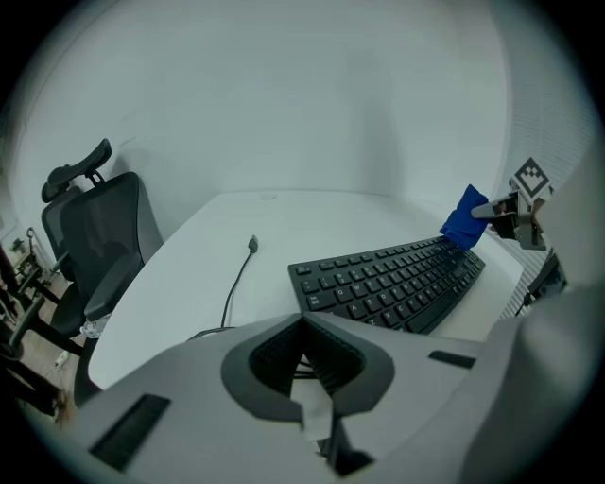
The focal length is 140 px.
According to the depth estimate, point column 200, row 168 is 42.5 cm from the camera.
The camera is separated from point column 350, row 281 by 14.9 cm.
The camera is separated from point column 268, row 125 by 38.9 cm.
